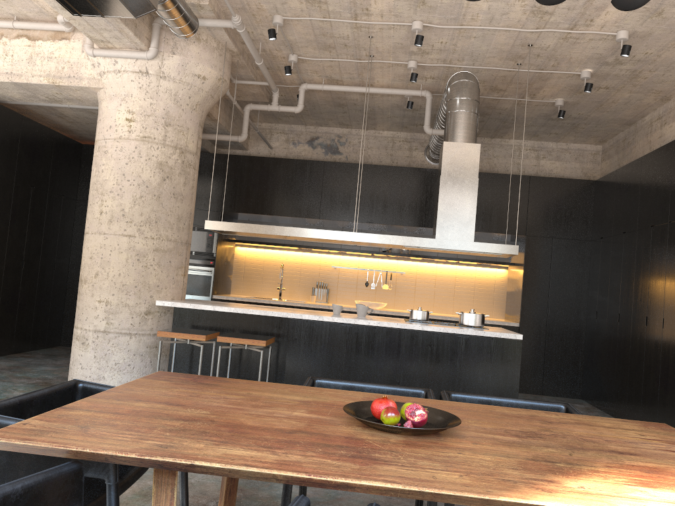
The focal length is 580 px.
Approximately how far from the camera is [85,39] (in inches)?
229

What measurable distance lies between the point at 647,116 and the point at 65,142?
7898 millimetres

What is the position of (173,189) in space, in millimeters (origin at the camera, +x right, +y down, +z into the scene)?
(-1668, -645, 5927)

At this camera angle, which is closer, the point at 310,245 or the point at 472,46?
the point at 472,46

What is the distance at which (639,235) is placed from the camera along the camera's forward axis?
6555mm

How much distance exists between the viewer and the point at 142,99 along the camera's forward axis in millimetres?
5785

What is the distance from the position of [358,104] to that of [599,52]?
10.8ft

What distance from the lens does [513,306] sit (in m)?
8.57

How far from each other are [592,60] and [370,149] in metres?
4.02

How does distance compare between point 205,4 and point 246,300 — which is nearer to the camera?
point 205,4

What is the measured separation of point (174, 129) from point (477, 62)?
331cm

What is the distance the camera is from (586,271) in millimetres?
8047

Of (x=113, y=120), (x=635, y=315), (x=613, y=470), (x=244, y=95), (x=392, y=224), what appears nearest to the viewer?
(x=613, y=470)

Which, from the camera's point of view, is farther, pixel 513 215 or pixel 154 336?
pixel 513 215

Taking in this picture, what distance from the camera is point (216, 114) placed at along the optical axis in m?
7.77

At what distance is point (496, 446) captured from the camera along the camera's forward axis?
1993 millimetres

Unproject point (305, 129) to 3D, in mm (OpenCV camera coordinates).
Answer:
(-522, -2017, 9541)

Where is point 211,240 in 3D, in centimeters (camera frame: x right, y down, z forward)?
(-183, -19, 850)

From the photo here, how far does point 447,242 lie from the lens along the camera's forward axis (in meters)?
5.71

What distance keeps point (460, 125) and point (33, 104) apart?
5.03 meters

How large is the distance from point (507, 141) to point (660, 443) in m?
7.58

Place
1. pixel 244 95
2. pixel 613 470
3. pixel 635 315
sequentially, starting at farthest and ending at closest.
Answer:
pixel 244 95 → pixel 635 315 → pixel 613 470

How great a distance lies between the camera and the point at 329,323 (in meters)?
5.54
